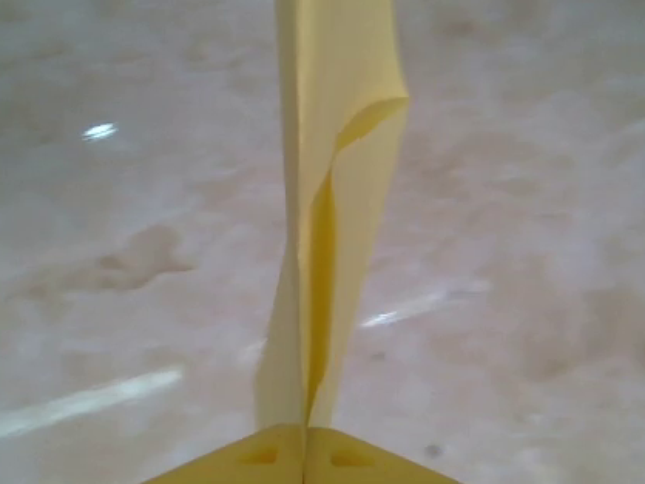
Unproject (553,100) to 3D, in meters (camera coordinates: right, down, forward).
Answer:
(0.132, -0.081, 0.351)

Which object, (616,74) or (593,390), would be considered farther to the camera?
(616,74)

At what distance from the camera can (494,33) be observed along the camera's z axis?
1.152 ft

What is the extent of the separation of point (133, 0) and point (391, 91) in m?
0.145

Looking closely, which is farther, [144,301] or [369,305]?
[369,305]

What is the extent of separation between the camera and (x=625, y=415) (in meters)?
0.329

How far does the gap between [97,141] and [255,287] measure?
0.107m

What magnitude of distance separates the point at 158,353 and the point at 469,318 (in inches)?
6.28

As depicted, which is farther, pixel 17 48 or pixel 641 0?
pixel 641 0

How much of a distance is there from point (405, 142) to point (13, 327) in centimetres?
21.7

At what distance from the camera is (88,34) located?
305 mm

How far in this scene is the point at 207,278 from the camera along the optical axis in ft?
0.979

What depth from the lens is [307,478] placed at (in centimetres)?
7.4

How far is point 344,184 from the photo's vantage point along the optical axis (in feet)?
1.090

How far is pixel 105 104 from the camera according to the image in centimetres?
30.2

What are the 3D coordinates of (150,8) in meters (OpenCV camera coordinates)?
(-0.090, -0.123, 0.314)

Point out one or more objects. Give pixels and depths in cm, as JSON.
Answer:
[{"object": "sheet", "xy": [341, 47], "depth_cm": 34.1}]

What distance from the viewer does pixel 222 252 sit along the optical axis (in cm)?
30.2
